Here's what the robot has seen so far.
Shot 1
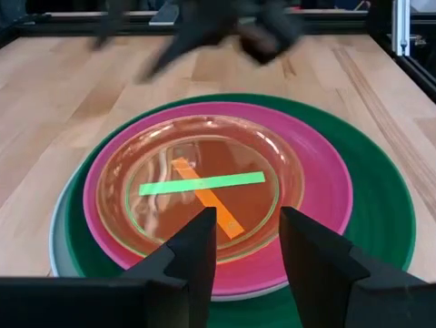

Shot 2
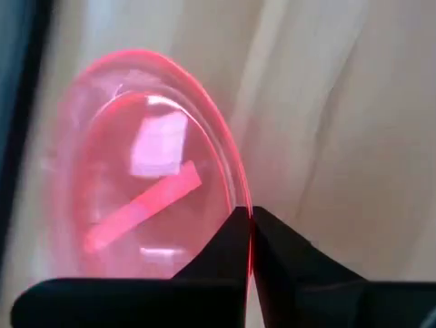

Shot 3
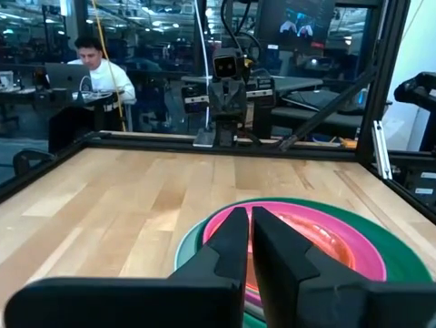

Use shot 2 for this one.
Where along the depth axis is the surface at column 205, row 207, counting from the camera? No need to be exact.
The surface at column 205, row 207 sits 14 centimeters from the camera.
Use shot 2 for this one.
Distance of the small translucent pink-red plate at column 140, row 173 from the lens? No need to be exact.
The small translucent pink-red plate at column 140, row 173 has a depth from the camera of 15 centimeters.
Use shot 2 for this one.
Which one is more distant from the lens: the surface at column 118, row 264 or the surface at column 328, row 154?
Between the surface at column 118, row 264 and the surface at column 328, row 154, the one lying at greater depth is the surface at column 118, row 264.
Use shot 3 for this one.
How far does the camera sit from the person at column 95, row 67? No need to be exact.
From the lens, the person at column 95, row 67 is about 232 centimeters away.
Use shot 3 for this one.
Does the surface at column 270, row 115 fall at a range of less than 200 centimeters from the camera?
yes
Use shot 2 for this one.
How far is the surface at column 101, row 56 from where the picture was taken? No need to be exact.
In camera coordinates, the surface at column 101, row 56 has a depth of 17 centimeters.
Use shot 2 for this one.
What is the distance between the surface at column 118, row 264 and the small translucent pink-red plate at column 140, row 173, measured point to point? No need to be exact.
The distance of the surface at column 118, row 264 from the small translucent pink-red plate at column 140, row 173 is about 5 centimeters.
